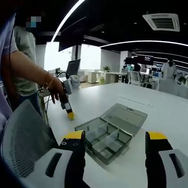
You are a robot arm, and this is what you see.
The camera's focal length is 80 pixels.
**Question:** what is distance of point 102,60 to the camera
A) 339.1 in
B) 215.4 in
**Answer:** B)

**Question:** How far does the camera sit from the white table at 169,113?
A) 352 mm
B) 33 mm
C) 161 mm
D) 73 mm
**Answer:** A)

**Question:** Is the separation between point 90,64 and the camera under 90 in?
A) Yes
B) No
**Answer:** B)

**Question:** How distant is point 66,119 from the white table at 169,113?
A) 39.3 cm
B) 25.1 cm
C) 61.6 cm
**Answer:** C)

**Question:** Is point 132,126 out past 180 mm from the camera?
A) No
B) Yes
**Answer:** B)

